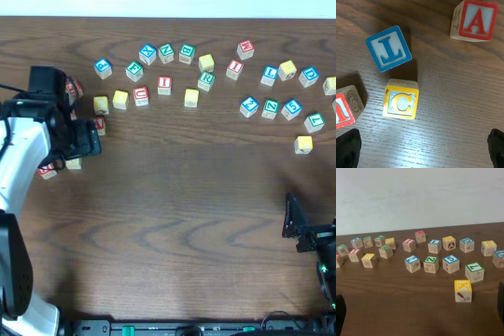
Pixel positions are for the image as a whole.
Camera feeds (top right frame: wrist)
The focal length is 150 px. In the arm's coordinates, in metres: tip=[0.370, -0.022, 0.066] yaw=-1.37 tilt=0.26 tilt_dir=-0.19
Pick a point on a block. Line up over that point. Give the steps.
Block: pixel (475, 20)
Spot straight below the gripper: (417, 110)
Gap right in the image ≈ 0.048 m
Gap up in the image ≈ 0.078 m
Image right, in the arm's axes = (cos(yaw), sin(yaw)) = (cos(-1.37), sin(-1.37)) = (0.199, -0.980)
Image up, in the arm's axes = (-sin(yaw), cos(yaw)) = (0.980, 0.199)
Move = gap right * image right + gap up * image up = 0.048 * (0.199, -0.980) + 0.078 * (0.980, 0.199) = (0.086, -0.032) m
Target = tip + move = (0.370, -0.022) + (0.086, -0.032) = (0.456, -0.054) m
Length of the move = sqrt(0.086^2 + (-0.032)^2) = 0.092 m
Lined up before the move (within 0.02 m)? 0.092 >= 0.02, so no
